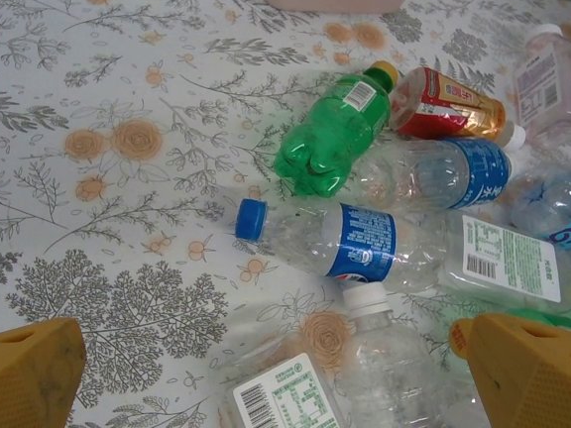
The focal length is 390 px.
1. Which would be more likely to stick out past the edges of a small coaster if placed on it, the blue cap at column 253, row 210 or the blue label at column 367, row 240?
the blue label
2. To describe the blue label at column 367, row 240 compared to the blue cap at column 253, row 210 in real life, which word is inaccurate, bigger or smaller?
smaller
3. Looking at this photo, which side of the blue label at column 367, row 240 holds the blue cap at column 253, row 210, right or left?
left
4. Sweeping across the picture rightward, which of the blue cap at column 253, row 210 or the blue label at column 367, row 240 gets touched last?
the blue label
